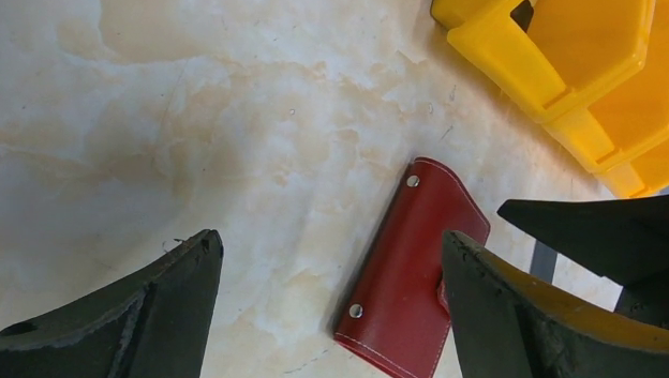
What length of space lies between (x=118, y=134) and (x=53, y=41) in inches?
1.26

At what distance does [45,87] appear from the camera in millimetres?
130

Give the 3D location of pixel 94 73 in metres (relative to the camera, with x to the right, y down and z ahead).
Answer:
(-0.073, -0.035, 0.139)

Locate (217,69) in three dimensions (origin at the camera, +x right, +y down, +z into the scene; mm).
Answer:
(-43, -44, 168)

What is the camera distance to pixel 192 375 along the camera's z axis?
11.9cm

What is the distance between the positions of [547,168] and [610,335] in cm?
35.7

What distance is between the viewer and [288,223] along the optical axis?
0.651ft

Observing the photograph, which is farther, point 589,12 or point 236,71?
point 589,12

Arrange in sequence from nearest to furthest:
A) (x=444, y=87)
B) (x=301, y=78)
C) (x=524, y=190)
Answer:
(x=301, y=78) < (x=444, y=87) < (x=524, y=190)

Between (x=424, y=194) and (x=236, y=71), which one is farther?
(x=424, y=194)

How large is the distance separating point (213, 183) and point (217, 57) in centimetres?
4.6

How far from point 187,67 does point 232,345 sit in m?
0.11

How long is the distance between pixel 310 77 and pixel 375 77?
44 millimetres

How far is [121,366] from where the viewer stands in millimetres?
79

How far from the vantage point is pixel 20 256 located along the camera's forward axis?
0.427 ft

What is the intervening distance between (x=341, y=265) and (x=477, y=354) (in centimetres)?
11.6

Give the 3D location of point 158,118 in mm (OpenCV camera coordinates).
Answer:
(-59, -24, 155)

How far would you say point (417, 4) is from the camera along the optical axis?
0.819 feet

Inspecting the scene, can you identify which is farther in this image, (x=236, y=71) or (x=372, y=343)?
(x=372, y=343)

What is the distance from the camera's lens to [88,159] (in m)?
0.14

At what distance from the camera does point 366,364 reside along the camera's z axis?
0.798ft

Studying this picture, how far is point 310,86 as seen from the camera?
0.658ft

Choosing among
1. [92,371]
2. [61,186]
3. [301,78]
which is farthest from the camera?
[301,78]
